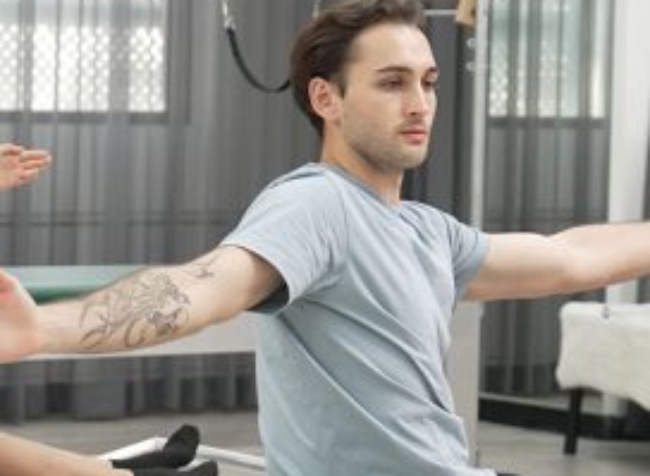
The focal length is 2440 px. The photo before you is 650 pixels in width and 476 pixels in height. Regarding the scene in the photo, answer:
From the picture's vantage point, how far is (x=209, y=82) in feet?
23.8

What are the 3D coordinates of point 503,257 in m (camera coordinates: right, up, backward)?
(0.21, -0.02, -2.85)

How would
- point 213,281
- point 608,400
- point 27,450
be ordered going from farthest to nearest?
point 608,400 → point 27,450 → point 213,281

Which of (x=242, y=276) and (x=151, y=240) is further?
(x=151, y=240)

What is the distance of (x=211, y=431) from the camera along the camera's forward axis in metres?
6.95

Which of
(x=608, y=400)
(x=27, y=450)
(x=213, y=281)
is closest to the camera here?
(x=213, y=281)

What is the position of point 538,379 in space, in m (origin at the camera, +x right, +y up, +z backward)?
(0.64, -0.42, -7.38)

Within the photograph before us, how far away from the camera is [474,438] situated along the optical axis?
16.6ft

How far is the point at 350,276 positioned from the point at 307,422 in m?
0.17

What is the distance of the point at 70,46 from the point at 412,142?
443 cm

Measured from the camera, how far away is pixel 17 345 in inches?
79.2

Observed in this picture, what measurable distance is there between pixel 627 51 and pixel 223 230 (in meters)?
1.32

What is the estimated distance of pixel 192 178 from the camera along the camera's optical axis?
7237mm

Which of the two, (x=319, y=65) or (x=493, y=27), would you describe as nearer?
(x=319, y=65)

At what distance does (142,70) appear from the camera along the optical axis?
712 cm

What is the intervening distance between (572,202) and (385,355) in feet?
15.7

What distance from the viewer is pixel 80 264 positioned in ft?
23.0

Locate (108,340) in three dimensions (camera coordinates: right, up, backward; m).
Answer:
(-0.19, -0.09, -2.19)

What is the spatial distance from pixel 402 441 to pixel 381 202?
258mm

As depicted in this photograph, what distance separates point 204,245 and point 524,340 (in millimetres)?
1013

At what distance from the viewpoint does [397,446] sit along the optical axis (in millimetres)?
2559

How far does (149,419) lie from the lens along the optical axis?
7119 mm

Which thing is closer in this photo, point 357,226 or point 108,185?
point 357,226
